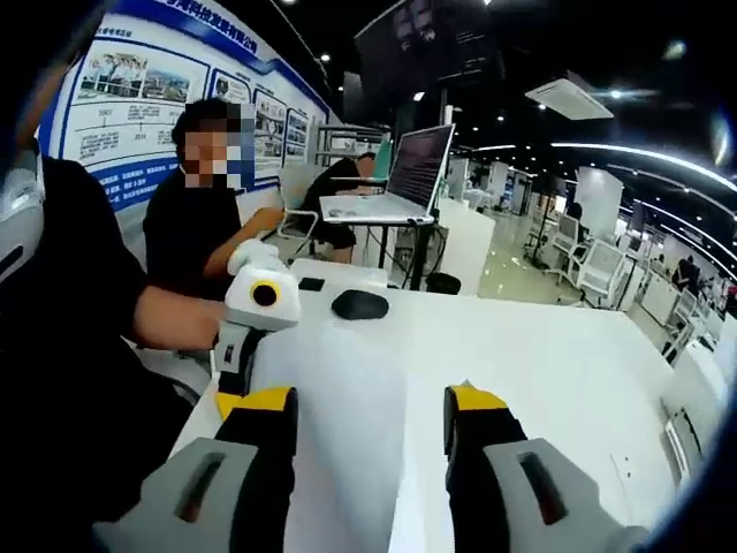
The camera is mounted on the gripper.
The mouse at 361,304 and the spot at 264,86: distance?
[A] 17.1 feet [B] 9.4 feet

B

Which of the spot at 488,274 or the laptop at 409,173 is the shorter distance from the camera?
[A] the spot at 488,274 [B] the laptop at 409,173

B

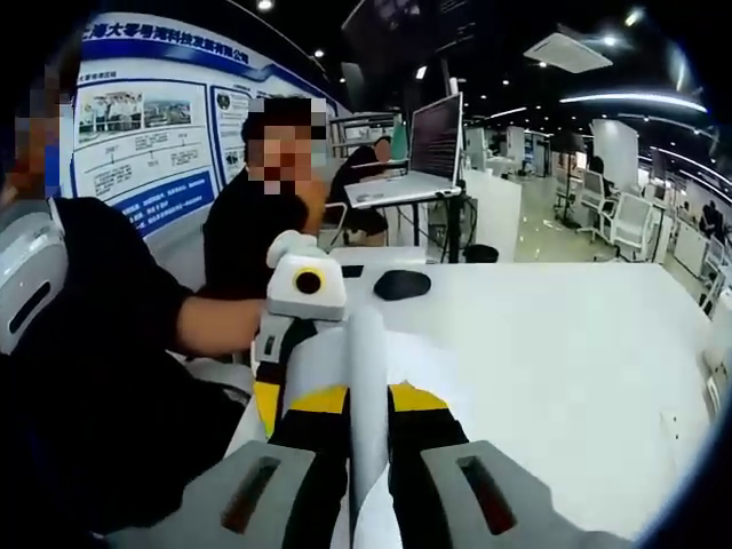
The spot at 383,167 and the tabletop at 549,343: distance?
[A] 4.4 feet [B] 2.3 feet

A

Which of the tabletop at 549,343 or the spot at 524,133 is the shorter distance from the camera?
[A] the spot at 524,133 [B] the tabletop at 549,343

B

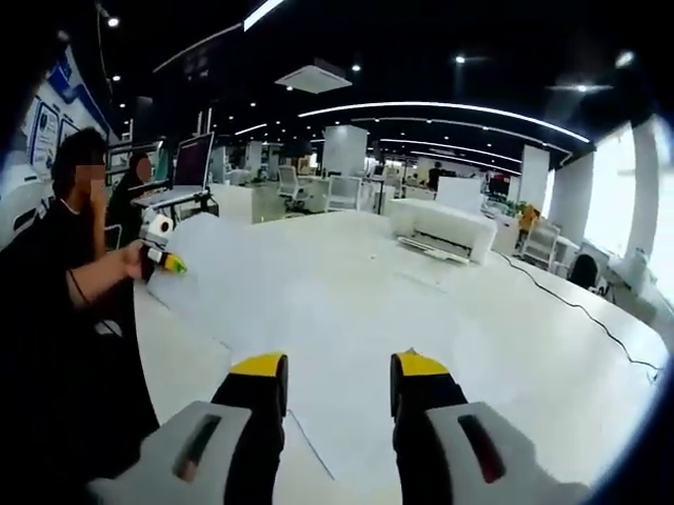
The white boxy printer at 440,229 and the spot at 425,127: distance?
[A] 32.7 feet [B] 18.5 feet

B

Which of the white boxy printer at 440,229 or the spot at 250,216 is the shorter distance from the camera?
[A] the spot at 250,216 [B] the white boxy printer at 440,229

B

